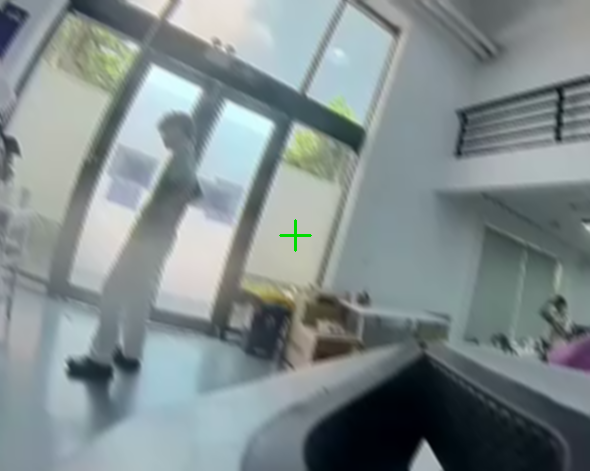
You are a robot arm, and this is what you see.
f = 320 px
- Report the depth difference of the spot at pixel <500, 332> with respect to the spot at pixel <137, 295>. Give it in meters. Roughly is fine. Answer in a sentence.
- With the spot at pixel <137, 295> set to zero depth, the spot at pixel <500, 332> sits at 2.6 m.
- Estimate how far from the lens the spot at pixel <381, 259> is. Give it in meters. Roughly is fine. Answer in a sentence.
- The z-distance from the camera to the spot at pixel <381, 259> is 3.9 m.
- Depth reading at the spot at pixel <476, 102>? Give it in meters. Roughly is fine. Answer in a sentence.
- The camera sees the spot at pixel <476, 102> at a depth of 3.9 m.
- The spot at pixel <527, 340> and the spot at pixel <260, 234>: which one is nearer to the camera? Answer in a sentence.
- Between the spot at pixel <527, 340> and the spot at pixel <260, 234>, the one more in the foreground is the spot at pixel <260, 234>.
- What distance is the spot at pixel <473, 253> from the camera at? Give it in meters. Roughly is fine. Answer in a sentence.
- From the viewpoint of this photo, the spot at pixel <473, 253> is 4.4 m away.
